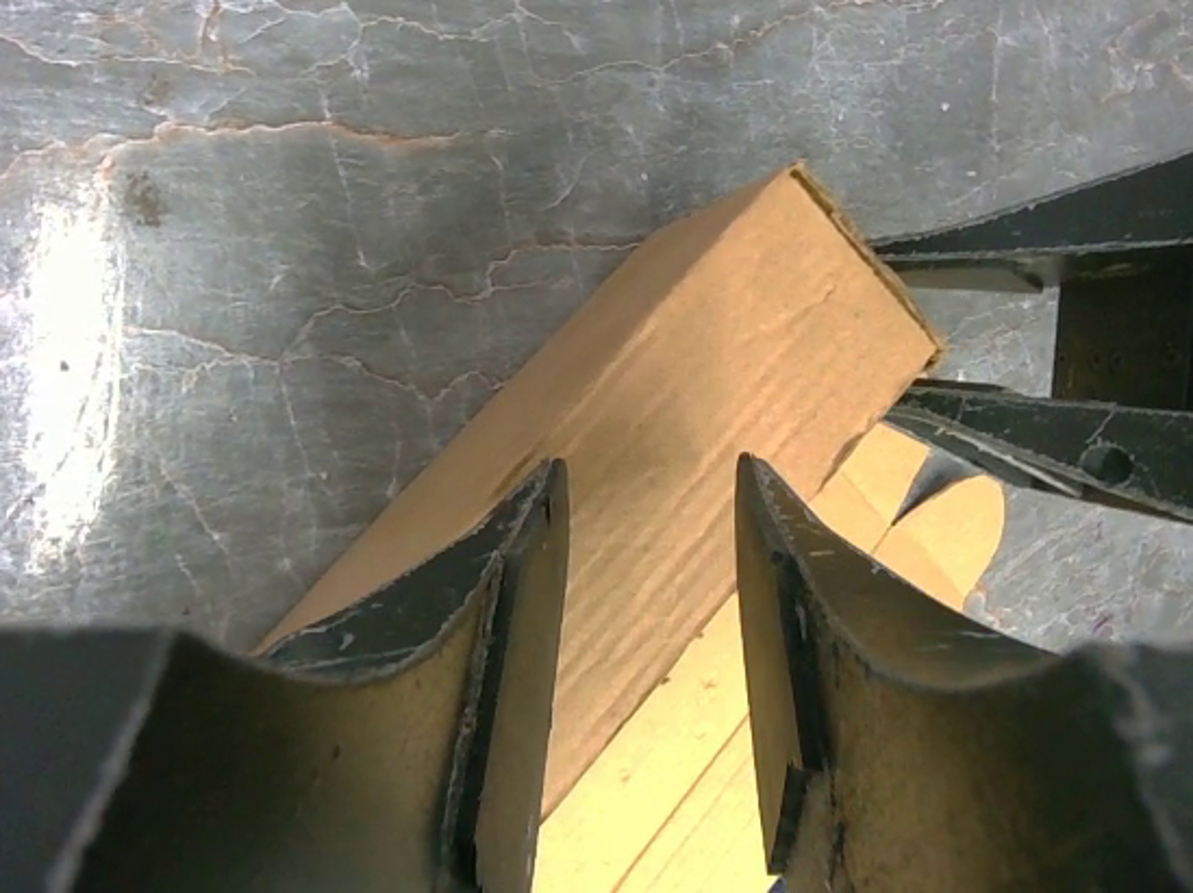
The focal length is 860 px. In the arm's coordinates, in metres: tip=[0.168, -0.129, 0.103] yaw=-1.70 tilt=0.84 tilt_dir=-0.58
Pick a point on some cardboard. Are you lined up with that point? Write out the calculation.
Cardboard: at (757, 333)
Spot straight below the gripper: (628, 474)
Gap right in the picture ≈ 0.027 m
Gap up in the picture ≈ 0.025 m
Picture right, in the arm's axes = (cos(yaw), sin(yaw)) = (cos(-1.70), sin(-1.70)) = (-0.129, -0.992)
Picture up, in the arm's axes = (-sin(yaw), cos(yaw)) = (0.992, -0.129)
Move = gap right * picture right + gap up * picture up = 0.027 * (-0.129, -0.992) + 0.025 * (0.992, -0.129) = (0.021, -0.030) m
Target = tip + move = (0.168, -0.129) + (0.021, -0.030) = (0.189, -0.159) m
Length of the move = sqrt(0.021^2 + (-0.030)^2) = 0.037 m
Lined up (within 0.02 m)? 0.037 >= 0.02, so no
